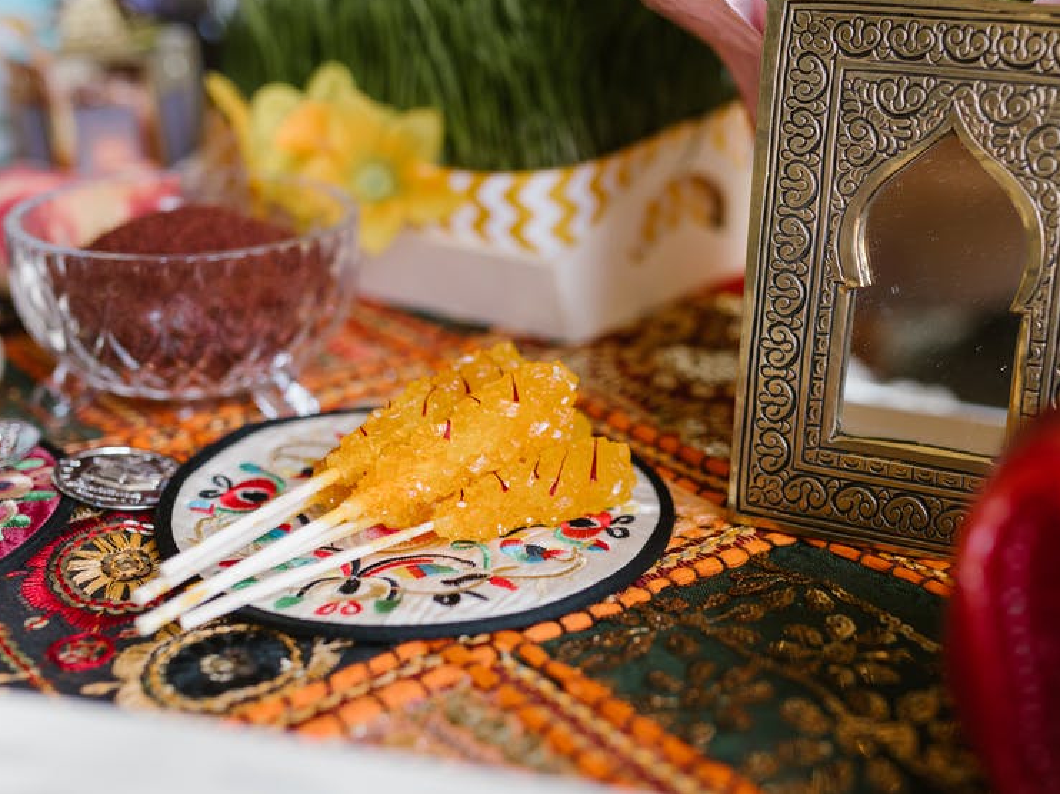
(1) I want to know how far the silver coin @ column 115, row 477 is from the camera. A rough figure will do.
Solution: 42 cm.
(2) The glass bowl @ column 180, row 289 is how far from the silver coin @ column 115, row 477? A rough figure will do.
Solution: 6 cm.
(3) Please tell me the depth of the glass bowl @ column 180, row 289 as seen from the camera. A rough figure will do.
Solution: 45 cm.
